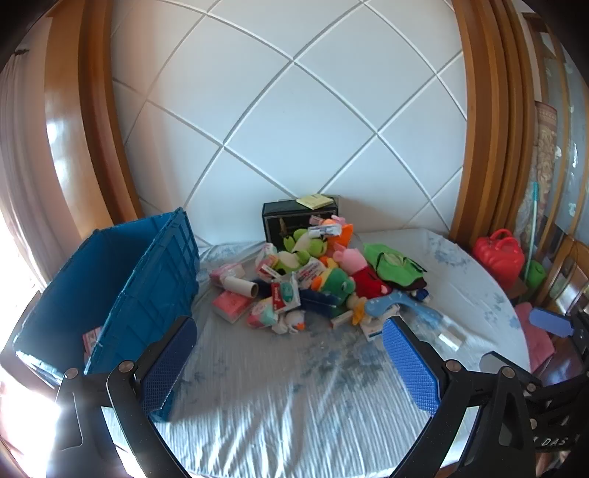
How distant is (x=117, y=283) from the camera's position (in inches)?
27.44

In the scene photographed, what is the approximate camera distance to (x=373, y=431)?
0.355m

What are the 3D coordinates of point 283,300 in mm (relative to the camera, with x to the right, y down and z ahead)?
(-20, 133, 603)

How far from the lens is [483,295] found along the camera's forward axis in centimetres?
59.3

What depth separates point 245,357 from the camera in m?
0.556

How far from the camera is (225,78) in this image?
0.636m

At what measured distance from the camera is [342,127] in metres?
0.766

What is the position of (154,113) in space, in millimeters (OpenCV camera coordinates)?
(-555, -566, 678)

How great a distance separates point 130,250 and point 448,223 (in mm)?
1491

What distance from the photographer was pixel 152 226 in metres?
0.660

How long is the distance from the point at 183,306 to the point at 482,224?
1.304 meters

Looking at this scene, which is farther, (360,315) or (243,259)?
(243,259)

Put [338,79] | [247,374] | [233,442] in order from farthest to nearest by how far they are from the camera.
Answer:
1. [338,79]
2. [247,374]
3. [233,442]

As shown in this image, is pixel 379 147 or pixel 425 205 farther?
pixel 425 205

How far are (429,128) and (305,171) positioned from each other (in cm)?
59.3

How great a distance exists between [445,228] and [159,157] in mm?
1447

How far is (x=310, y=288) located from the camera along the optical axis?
0.683 meters
